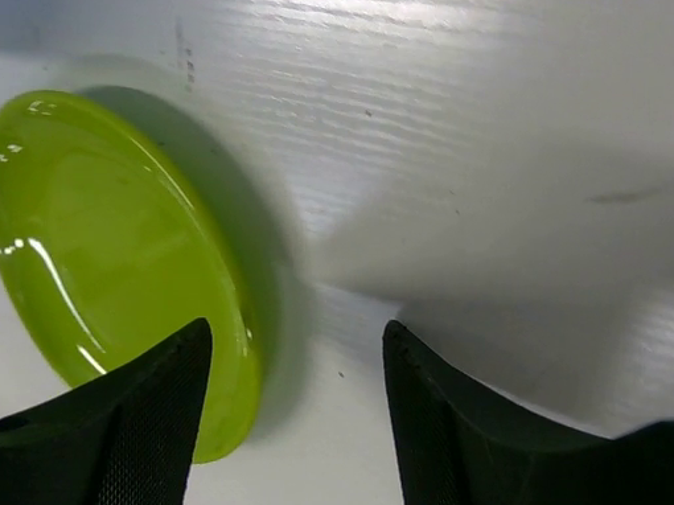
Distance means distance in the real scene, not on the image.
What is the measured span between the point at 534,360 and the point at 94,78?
158 millimetres

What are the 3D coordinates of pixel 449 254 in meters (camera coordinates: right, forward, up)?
(0.028, 0.130, -0.001)

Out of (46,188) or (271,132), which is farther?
(46,188)

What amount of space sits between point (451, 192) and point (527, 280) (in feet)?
0.09

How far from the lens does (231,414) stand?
7.16 inches

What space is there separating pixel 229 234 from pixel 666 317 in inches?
4.68

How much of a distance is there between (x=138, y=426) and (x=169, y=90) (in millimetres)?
104

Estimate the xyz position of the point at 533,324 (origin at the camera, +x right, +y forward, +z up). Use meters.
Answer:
(0.047, 0.126, -0.017)

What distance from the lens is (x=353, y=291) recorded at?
14.9 centimetres

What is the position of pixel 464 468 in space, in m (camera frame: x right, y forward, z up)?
(0.017, 0.070, -0.029)

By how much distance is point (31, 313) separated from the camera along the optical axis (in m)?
0.23

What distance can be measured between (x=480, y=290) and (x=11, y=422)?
102mm

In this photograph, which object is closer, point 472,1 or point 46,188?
point 472,1

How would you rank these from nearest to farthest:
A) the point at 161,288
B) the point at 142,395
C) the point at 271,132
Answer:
the point at 142,395
the point at 271,132
the point at 161,288

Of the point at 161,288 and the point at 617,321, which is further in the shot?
the point at 161,288

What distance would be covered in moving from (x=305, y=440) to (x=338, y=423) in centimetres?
2.1

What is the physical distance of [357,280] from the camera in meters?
0.15

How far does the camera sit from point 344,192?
0.452ft

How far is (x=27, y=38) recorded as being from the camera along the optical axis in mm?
177

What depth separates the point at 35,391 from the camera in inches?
11.79

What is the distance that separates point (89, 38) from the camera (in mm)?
162

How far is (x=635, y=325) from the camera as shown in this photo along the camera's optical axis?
114 millimetres

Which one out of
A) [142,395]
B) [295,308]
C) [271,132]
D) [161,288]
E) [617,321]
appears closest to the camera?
[142,395]
